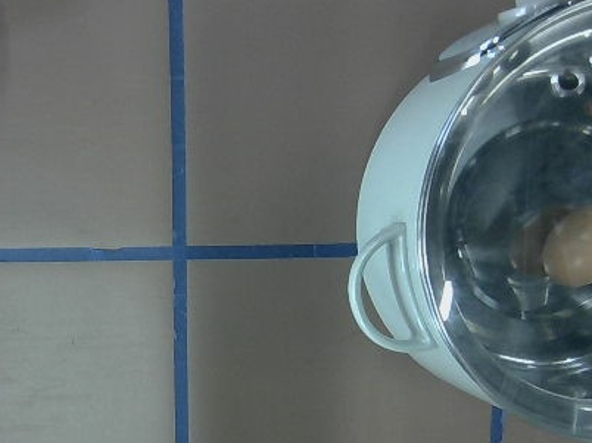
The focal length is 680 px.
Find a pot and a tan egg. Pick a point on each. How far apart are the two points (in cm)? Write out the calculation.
Pot: at (511, 217), depth ≈ 45.2 cm
Tan egg: at (576, 261), depth ≈ 42.6 cm
Difference in the image plane ≈ 4.2 cm
Depth difference = 45.2 − 42.6 = 2.6 cm
Total distance = √(difference in the image plane² + depth difference²) = √(4.2² + 2.6²) = 4.9 cm
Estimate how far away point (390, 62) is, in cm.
48.2
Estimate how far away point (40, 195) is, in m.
0.49
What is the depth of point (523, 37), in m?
0.36
